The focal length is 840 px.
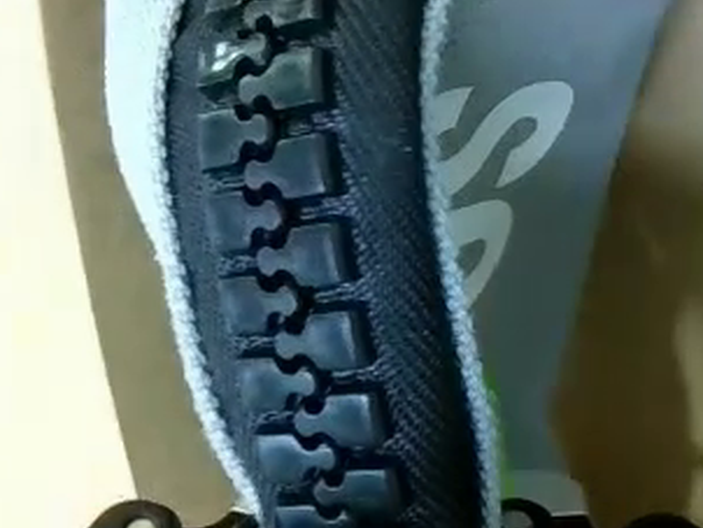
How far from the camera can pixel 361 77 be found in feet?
0.25

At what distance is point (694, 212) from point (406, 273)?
12.0cm

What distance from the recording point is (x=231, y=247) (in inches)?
3.09

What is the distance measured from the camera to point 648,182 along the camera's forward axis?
6.97 inches

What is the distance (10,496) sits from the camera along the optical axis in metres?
0.22

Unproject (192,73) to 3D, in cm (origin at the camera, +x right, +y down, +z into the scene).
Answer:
(-1.6, -1.9, 8.1)

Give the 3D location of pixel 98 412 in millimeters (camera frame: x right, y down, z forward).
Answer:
(-55, 33, 179)

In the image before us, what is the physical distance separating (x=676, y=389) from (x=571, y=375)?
2.7cm

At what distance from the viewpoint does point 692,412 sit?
19.0 cm

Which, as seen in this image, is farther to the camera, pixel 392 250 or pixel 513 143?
pixel 513 143

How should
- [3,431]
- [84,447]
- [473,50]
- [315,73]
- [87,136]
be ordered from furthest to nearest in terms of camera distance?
1. [3,431]
2. [84,447]
3. [87,136]
4. [473,50]
5. [315,73]

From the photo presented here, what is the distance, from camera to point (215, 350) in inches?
3.26

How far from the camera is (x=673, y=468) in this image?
19.8cm

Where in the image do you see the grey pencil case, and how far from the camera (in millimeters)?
(338,222), 75 millimeters

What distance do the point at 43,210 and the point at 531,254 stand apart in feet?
0.32

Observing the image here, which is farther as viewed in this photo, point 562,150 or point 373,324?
point 562,150

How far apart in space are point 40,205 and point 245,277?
10.3 centimetres

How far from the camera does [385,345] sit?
0.08 metres
